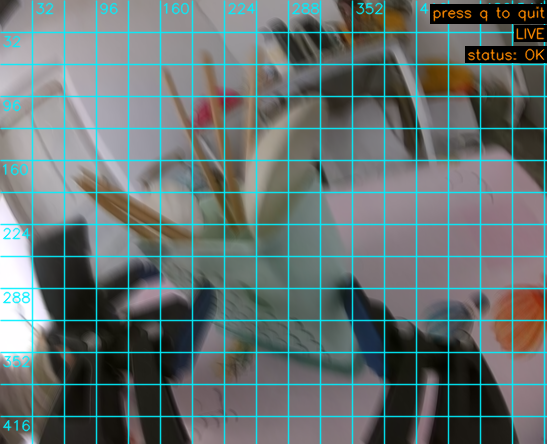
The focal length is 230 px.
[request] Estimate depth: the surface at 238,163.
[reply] 203.3 centimeters
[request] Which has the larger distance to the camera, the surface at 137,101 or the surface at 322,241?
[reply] The surface at 137,101
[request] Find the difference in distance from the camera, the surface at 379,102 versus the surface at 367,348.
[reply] 99.7 centimeters
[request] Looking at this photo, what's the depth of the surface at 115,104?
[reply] 122.9 centimeters
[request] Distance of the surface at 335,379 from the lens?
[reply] 14.2 centimeters
